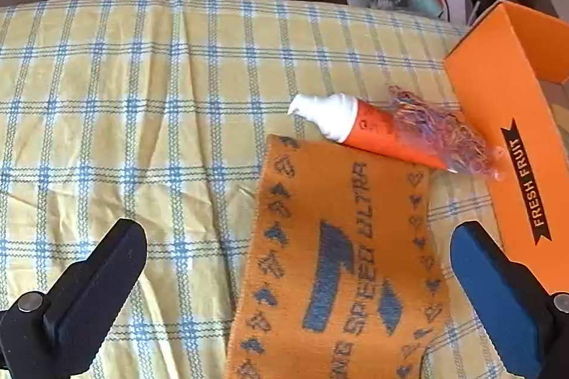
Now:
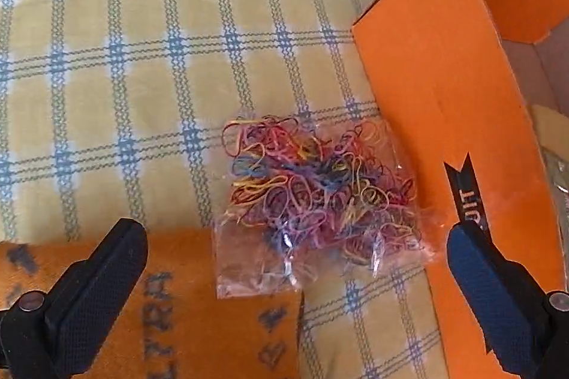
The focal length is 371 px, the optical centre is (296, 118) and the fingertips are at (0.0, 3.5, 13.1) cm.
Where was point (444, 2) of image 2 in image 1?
[498, 49]
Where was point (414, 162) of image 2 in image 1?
[483, 135]
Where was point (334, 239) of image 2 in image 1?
[445, 149]
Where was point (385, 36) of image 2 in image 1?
[463, 67]
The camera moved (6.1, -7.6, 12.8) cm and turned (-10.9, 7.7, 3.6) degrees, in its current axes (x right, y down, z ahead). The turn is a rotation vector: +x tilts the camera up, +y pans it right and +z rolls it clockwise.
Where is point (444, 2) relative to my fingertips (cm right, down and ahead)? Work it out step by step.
In image 1: (498, 49)
Lens distortion: too large to triangulate
Depth by eye ≈ 15.1 cm
Right of the camera ≈ 6.6 cm
Down from the camera ≈ -5.2 cm
From the fingertips = (right, down, depth) − fingertips = (6.6, -5.2, 15.1) − (0.0, 3.5, 13.1) = (6.6, -8.7, 2.0) cm
If I closed now, would that point be between the fingertips? no
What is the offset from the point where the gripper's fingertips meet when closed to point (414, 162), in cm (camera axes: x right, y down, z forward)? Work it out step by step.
In image 1: (483, 135)
Lens distortion: significant, but it mostly cancels in the depth
Without the rotation = (483, 135) rotated by (10.9, -7.7, -3.6) degrees = (424, 55)
Shift in y = 55 − 162 = -107 px
Pixels from centre = 55 − 118 = -63 px
Depth = (focal length × move down − pixels from centre × move ahead) / shift = (371 × (-7.6) − (-63) × 12.8) / (-107) = (-2819.6 − (-806.4)) / (-107) = -2013.2 / (-107) = 18.8 cm
Right of the camera ≈ 6.2 cm
Down from the camera ≈ 2.3 cm
From the fingertips = (right, down, depth) − fingertips = (6.2, 2.3, 18.8) − (0.0, 3.5, 13.1) = (6.2, -1.2, 5.7) cm
If I closed now, would that point be between the fingertips? no
